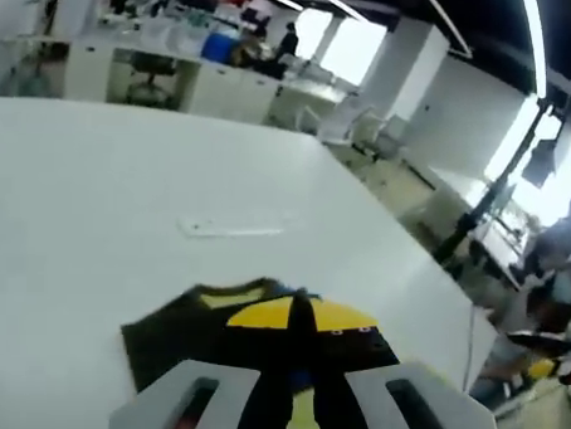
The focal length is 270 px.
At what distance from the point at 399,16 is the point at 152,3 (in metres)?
5.087

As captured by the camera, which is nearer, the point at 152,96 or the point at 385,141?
the point at 152,96

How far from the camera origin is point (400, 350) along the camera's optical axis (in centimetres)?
45.4

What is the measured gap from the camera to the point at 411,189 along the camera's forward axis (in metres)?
4.001

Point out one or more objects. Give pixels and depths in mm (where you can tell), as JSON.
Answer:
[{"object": "white desk", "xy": [49, 219]}, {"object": "pale strip", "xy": [232, 228], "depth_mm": 556}]

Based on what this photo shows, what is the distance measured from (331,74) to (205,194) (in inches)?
184.55

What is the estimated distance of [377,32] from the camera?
5.153 meters

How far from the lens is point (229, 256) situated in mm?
495

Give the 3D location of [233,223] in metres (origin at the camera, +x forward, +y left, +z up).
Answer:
(0.572, 0.113, -0.020)

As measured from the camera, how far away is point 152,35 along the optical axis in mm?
1574

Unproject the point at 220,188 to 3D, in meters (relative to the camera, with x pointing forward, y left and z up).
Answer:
(0.652, 0.162, 0.064)

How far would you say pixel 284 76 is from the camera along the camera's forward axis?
107.68 inches

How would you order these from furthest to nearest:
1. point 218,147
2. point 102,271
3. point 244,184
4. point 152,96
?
1. point 152,96
2. point 218,147
3. point 244,184
4. point 102,271

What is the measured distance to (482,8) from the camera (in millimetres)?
1881

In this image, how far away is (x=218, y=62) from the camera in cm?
203.4

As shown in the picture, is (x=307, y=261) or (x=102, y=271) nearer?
(x=102, y=271)

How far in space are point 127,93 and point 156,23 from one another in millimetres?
1252

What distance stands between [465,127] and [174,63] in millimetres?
4797
